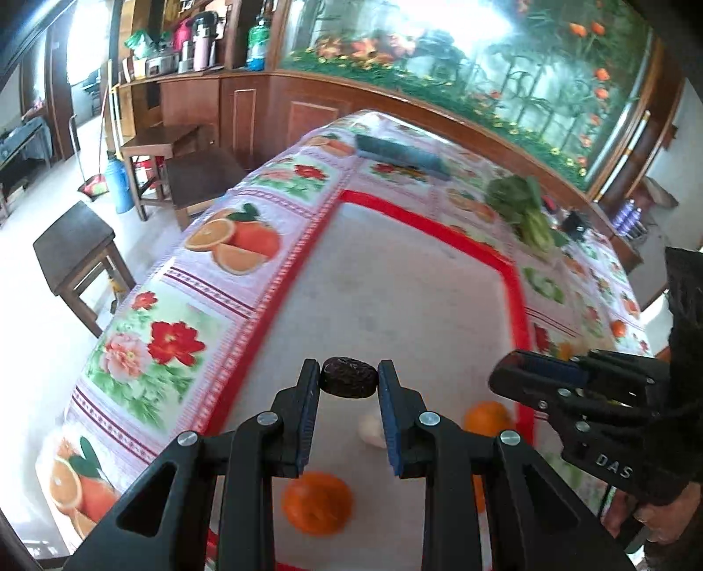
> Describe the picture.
A black gripper holds a dark wrinkled item above a red-rimmed white board with orange fruit on it, on a patterned tablecloth in a room with wooden stools.
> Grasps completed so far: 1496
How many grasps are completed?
1496 grasps
> Looking from the camera, how much further away is pixel (x=509, y=106) than the tray at (x=395, y=293)?
649 mm
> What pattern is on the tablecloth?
The tablecloth is printed with flowers and fruit, including orange slices.
> which one is more distant pixel (x=428, y=344) or pixel (x=331, y=237)
Pixel (x=331, y=237)
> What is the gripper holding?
A dark, wrinkled date
> Is pixel (x=305, y=247) or pixel (x=188, y=326) the nearer one?
Pixel (x=188, y=326)
> Is the dried date at (x=349, y=383) or pixel (x=317, y=335) the nearer one?
The dried date at (x=349, y=383)
